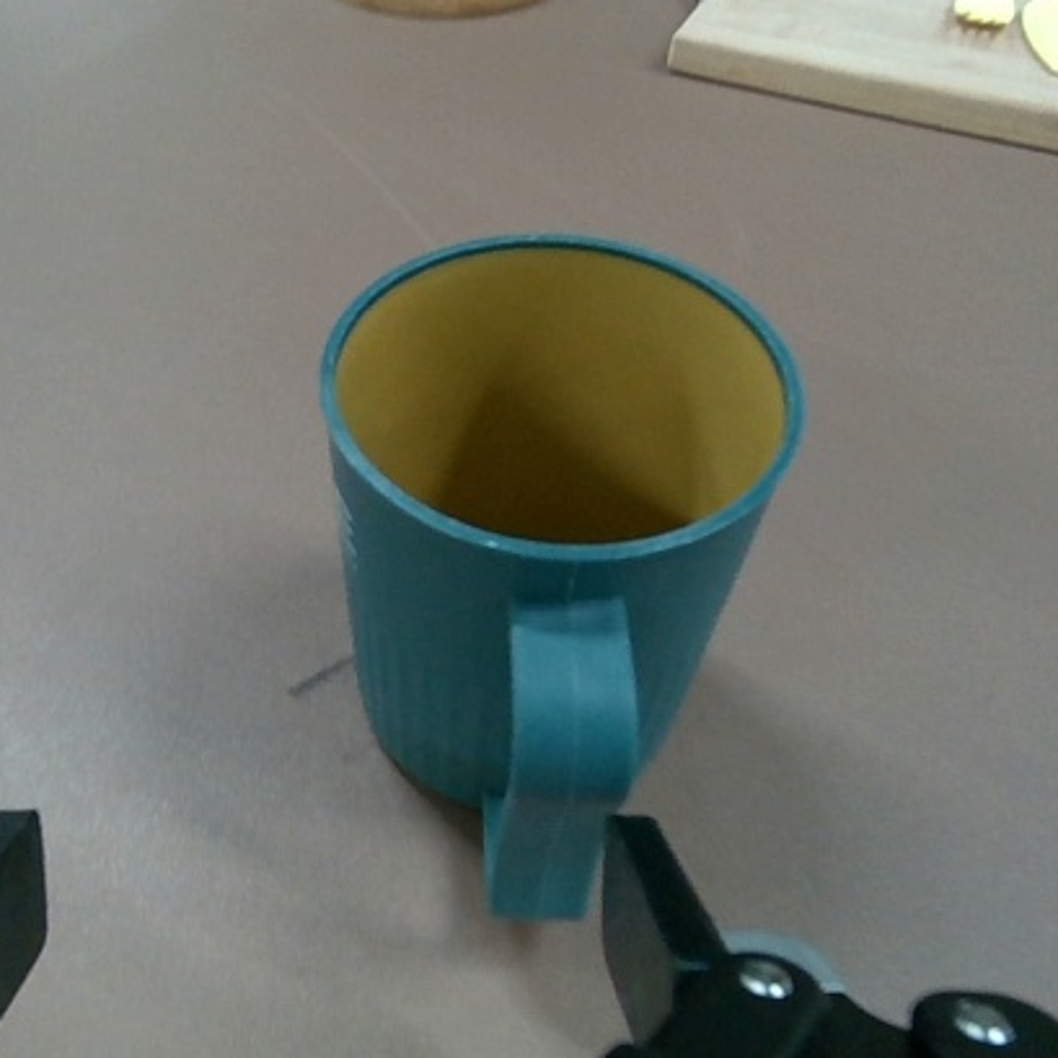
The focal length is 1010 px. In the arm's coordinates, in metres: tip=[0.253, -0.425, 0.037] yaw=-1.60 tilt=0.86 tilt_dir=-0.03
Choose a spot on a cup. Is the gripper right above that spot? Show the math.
Cup: at (554, 510)
Where the gripper would land: (338, 976)
Offset right in the picture ~ 0.053 m
Offset up in the picture ~ 0.100 m
Picture right, in the arm's axes = (cos(yaw), sin(yaw)) = (cos(-1.60), sin(-1.60)) = (-0.029, -1.000)
Picture up, in the arm's axes = (-sin(yaw), cos(yaw)) = (1.000, -0.029)
Move = offset right * picture right + offset up * picture up = 0.053 * (-0.029, -1.000) + 0.100 * (1.000, -0.029) = (0.098, -0.056) m
Goal = tip + move = (0.253, -0.425) + (0.098, -0.056) = (0.351, -0.481) m
Distance to move = sqrt(0.098**2 + (-0.056)**2) = 0.113 m
Lined up (within 0.02 m)? 0.113 >= 0.02, so no
